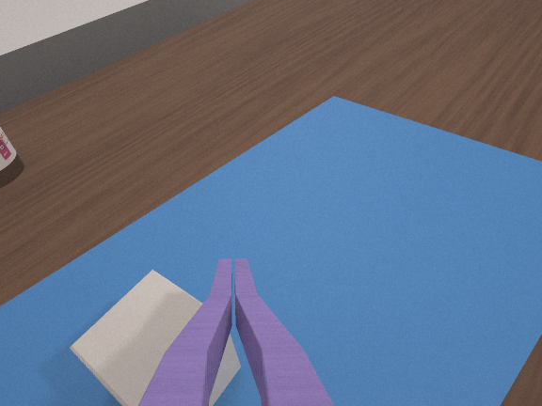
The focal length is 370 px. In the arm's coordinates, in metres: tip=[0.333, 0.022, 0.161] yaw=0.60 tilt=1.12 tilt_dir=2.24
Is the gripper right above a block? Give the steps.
Block: pixel (144, 339)
Where the gripper would land if lowered vertically: (258, 366)
Offset right in the image ~ -0.041 m
Offset up in the image ~ -0.006 m, ignoring height (the point only appears above the landing spot because of the viewpoint)
Image right, in the arm's axes = (cos(yaw), sin(yaw)) = (cos(0.60), sin(0.60)) = (0.825, 0.565)
Image up, in the arm's axes = (-sin(yaw), cos(yaw)) = (-0.565, 0.825)
Move = offset right * image right + offset up * image up = -0.041 * (0.825, 0.565) + (-0.006) * (-0.565, 0.825) = (-0.030, -0.028) m
New position = tip + move = (0.333, 0.022) + (-0.030, -0.028) = (0.303, -0.006) m
Length of the move = sqrt((-0.030)**2 + (-0.028)**2) = 0.041 m
Lined up (within 0.02 m)? 0.041 >= 0.02, so no
